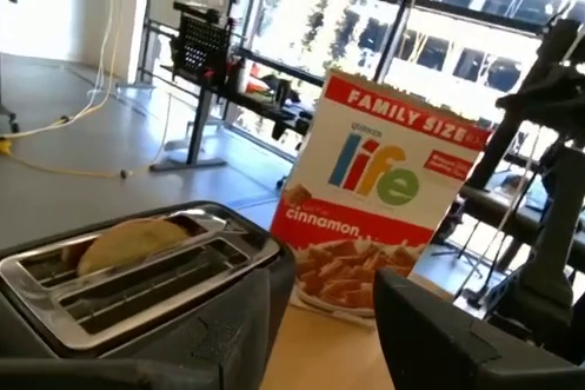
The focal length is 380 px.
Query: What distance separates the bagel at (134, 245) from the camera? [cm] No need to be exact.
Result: Estimated at 28 centimetres.
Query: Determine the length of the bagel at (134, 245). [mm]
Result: It comes to about 81 millimetres.
